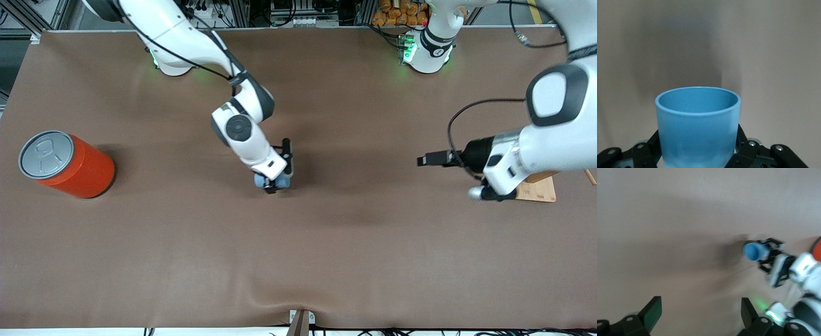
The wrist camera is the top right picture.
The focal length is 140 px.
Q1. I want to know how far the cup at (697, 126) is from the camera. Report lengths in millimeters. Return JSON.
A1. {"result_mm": 94}

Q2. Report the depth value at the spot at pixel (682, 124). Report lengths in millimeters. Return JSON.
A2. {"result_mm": 94}

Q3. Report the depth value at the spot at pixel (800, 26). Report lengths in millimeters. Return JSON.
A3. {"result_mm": 182}

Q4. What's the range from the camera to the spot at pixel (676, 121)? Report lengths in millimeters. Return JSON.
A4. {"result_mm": 95}

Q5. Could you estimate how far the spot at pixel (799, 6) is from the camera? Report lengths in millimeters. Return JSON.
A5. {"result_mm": 180}

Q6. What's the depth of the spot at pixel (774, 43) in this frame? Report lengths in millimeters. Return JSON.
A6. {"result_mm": 183}

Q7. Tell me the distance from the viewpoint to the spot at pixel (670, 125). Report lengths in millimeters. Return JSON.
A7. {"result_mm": 99}

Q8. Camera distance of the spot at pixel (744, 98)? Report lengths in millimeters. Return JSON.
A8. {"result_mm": 188}

